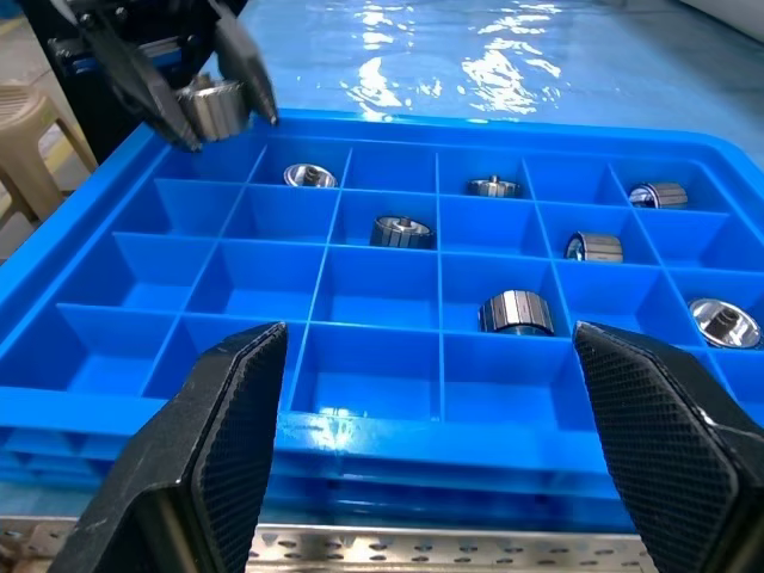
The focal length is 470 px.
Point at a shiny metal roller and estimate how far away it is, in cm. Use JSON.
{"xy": [513, 310], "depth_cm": 20.9}
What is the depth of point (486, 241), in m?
0.280
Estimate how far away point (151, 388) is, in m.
0.178
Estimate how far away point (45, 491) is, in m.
0.176
